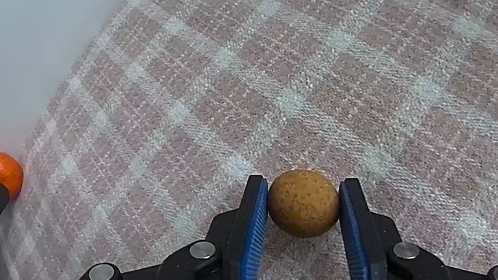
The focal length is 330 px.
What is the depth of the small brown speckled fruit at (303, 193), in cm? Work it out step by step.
Actual span ≈ 2.5 cm
Endpoints: (303, 168), (303, 238)
Apparent span = 238 − 168 = 70 px
Depth = focal length × actual span ÷ apparent span = 330 × 2.5 ÷ 70 = 11.8 cm
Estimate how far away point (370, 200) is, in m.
0.128
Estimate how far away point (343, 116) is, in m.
0.144
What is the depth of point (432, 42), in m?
0.144
